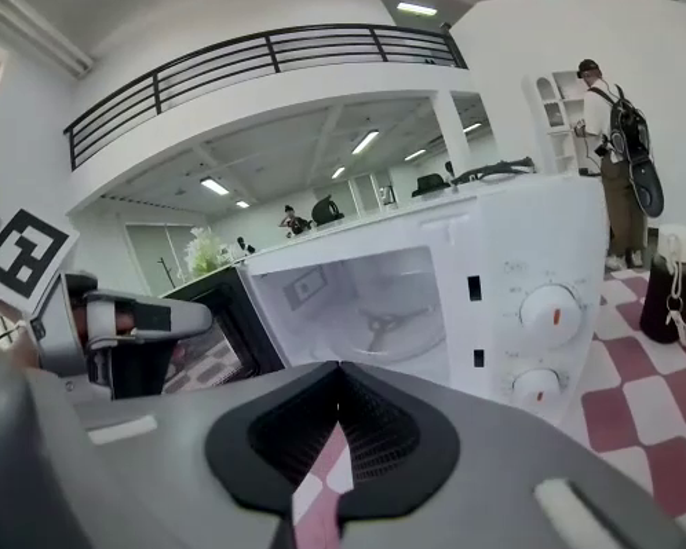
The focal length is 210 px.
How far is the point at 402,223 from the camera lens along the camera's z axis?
0.536ft

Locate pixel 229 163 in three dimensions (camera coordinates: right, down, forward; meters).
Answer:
(-1.655, -1.607, 2.593)

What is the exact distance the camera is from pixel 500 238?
106 millimetres

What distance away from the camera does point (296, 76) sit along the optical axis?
1584mm

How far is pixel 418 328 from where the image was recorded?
13.94 inches

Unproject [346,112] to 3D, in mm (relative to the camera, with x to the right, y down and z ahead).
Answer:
(39, -2062, 2240)

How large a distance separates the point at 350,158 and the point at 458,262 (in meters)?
4.17

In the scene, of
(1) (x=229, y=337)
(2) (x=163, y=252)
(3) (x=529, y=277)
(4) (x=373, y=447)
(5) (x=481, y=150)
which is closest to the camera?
(4) (x=373, y=447)

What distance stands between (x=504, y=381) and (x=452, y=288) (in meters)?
0.09

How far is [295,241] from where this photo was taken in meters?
0.23

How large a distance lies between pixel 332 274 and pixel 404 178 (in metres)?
4.06

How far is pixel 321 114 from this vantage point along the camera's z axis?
7.093 feet

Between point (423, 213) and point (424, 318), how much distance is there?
0.27 meters

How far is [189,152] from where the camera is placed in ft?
6.21

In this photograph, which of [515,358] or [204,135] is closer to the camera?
[515,358]

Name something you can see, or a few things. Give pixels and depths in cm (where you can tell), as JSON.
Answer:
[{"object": "clear turntable plate", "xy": [412, 337]}, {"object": "three-armed hub", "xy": [382, 324], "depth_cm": 40.9}]

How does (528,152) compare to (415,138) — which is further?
(415,138)

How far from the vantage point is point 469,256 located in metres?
0.15
